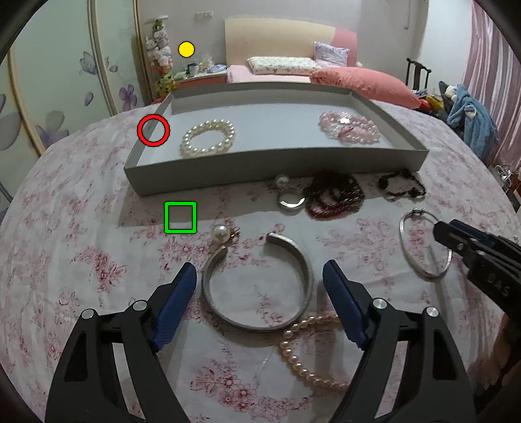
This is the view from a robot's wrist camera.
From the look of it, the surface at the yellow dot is 57.0 in from the camera.
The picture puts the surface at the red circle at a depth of 8.1 in.
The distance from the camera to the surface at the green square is 5.9 in.
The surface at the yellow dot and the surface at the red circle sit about 81.9 in from each other.
